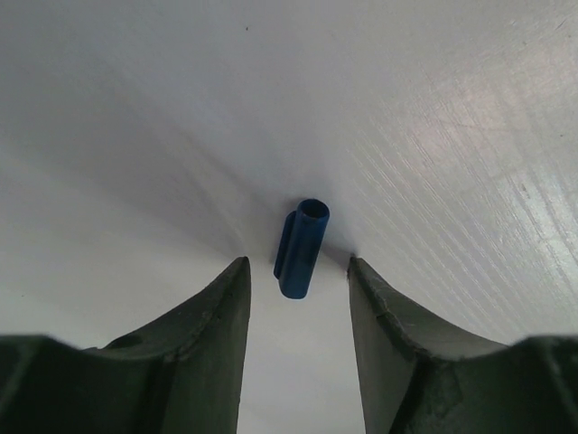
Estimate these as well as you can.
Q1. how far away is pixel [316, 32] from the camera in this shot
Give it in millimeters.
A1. I'd estimate 97 millimeters.

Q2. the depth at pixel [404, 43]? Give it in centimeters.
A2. Estimated at 9.6 centimeters.

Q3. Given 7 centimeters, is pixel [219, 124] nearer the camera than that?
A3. No.

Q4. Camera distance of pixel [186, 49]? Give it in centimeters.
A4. Estimated at 10.3 centimeters.

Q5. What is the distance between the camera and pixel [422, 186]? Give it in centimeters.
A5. Approximately 12.4 centimeters.

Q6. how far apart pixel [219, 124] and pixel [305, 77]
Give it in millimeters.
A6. Around 29 millimeters, point to point.

